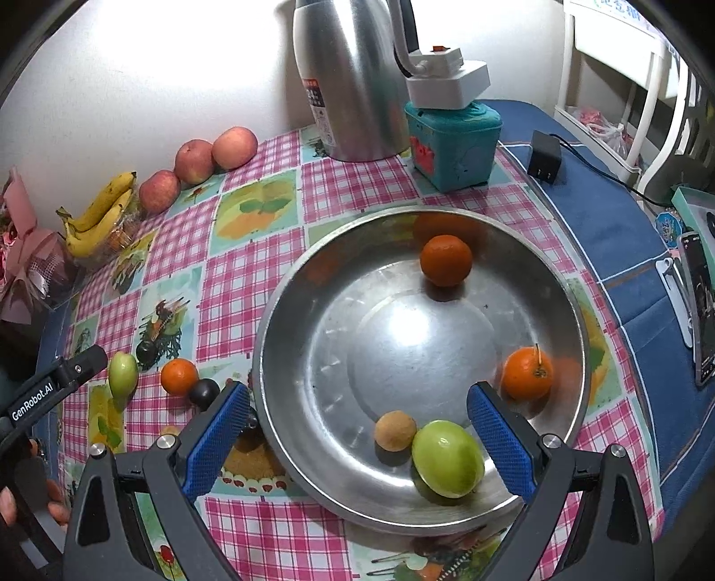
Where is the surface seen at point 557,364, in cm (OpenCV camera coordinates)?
(14.5, 4.2, 15.6)

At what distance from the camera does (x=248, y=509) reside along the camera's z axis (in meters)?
0.159

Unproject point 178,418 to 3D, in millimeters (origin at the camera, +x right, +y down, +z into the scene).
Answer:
(-167, 105, 204)

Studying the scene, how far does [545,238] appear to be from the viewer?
0.215 metres

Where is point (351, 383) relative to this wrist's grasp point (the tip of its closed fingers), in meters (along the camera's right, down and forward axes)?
(-0.005, 0.019, 0.065)

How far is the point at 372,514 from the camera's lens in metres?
0.126

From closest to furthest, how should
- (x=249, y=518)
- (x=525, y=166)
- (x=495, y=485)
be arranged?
(x=495, y=485) < (x=249, y=518) < (x=525, y=166)

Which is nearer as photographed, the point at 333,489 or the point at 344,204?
the point at 333,489

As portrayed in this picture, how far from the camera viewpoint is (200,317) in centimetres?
24.8

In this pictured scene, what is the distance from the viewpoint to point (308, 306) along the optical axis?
21.3 centimetres

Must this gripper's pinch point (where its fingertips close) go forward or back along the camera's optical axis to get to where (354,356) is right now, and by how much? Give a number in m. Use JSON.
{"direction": "forward", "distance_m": 0.073}

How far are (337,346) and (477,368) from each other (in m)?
0.106

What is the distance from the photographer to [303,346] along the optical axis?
0.676 ft

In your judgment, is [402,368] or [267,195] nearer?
[402,368]

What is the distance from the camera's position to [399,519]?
0.123 m

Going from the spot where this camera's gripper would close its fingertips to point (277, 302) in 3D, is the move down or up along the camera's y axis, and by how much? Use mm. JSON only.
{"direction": "up", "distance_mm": 40}

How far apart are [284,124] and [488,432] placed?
0.495 m

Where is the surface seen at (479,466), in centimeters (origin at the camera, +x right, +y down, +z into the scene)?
(6.9, 9.0, 12.5)

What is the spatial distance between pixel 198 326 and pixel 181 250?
130 millimetres

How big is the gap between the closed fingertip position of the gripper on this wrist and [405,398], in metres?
0.068

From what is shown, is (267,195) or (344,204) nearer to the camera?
(344,204)

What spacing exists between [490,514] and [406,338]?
13.8 cm

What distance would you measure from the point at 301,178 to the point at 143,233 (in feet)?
1.021

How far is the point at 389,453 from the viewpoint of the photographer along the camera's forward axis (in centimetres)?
16.6

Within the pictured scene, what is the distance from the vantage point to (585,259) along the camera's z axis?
19.6cm

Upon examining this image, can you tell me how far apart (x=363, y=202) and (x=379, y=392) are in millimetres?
189

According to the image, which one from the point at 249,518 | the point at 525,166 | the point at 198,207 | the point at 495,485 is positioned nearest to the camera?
the point at 495,485
